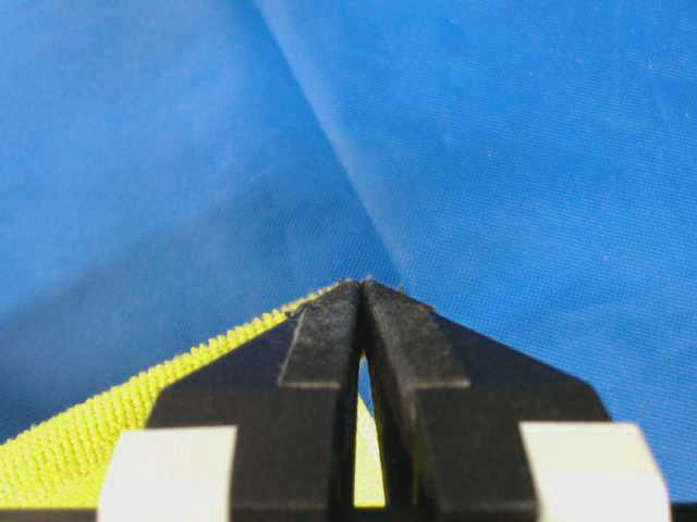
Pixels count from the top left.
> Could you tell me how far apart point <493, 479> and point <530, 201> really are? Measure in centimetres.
23.2 centimetres.
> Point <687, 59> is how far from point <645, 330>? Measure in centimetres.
12.1 centimetres.
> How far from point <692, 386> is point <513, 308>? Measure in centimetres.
7.3 centimetres.
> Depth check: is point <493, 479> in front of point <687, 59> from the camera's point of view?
Yep.
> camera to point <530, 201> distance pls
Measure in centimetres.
28.8 centimetres.
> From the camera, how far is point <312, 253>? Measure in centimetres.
28.4 centimetres.
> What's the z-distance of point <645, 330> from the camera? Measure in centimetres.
27.5 centimetres.
